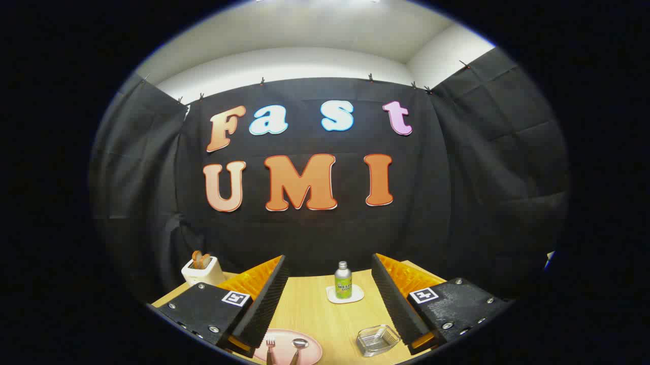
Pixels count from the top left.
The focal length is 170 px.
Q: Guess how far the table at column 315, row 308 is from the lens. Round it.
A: 42cm
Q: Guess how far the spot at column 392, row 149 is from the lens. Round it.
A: 83cm
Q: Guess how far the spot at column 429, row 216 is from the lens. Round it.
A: 82cm
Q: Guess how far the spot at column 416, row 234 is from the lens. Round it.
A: 82cm
